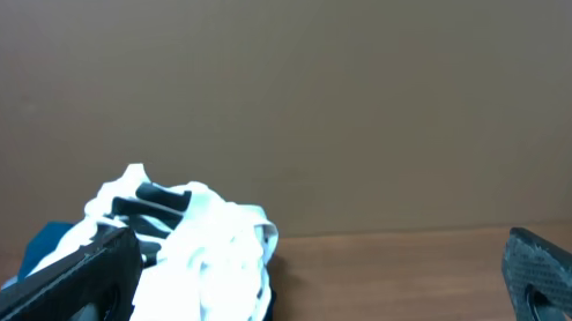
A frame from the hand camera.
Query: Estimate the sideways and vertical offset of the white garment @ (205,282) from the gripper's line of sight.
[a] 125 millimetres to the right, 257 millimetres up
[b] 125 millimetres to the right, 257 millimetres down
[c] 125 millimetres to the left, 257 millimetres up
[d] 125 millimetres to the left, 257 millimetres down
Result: d
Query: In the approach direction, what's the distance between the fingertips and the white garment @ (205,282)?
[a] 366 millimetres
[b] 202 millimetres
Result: b
